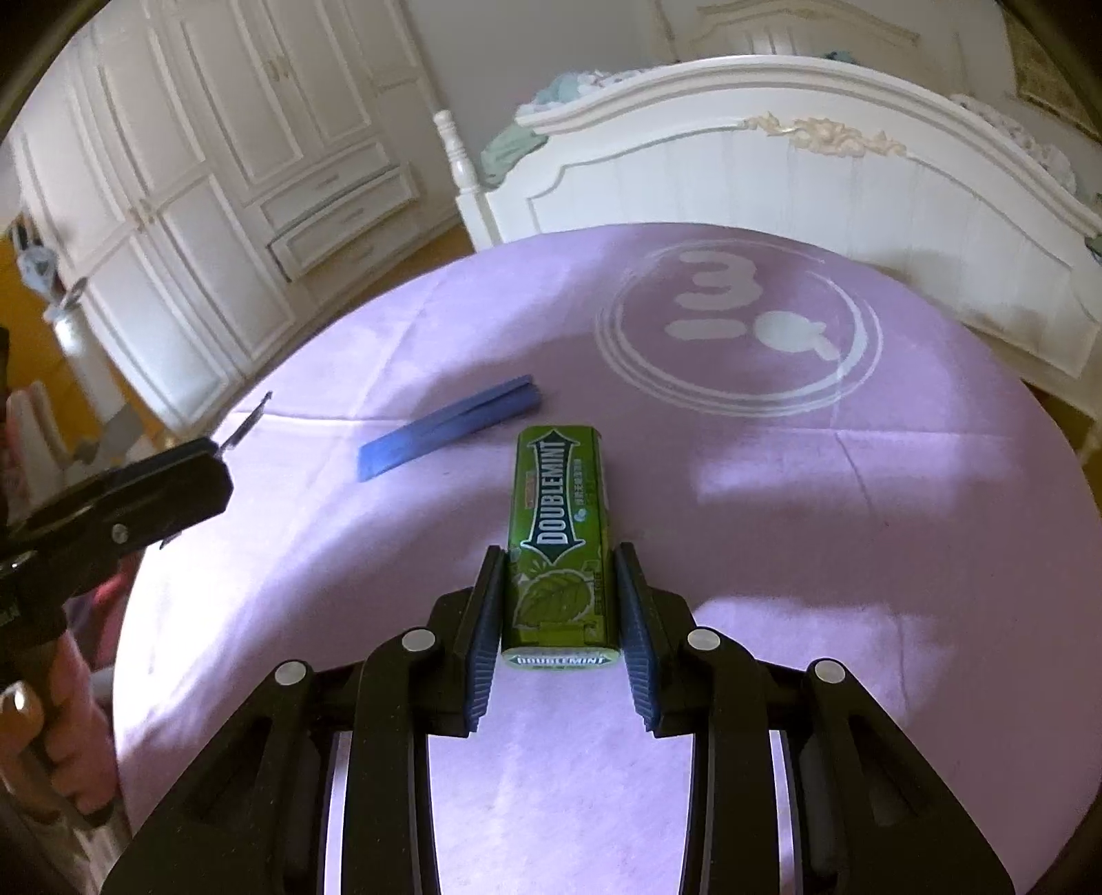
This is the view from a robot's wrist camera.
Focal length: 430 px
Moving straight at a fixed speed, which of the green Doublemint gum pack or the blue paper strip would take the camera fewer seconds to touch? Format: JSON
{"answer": "the green Doublemint gum pack"}
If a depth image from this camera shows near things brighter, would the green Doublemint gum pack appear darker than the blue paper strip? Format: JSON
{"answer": "no"}
